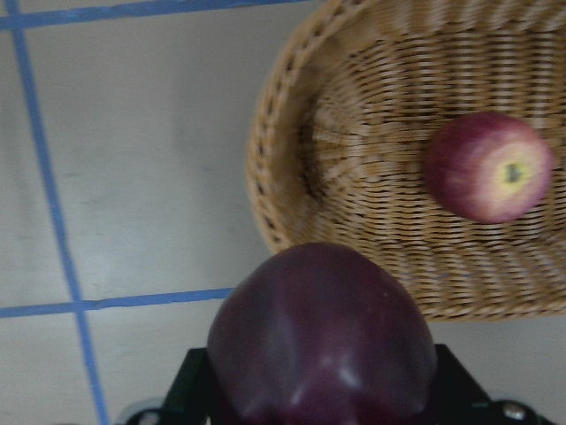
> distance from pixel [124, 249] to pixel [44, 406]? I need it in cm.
19 cm
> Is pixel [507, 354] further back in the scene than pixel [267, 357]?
yep
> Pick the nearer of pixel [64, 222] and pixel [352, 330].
pixel [352, 330]
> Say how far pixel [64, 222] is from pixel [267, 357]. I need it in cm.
30 cm
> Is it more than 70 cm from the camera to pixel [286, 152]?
nope
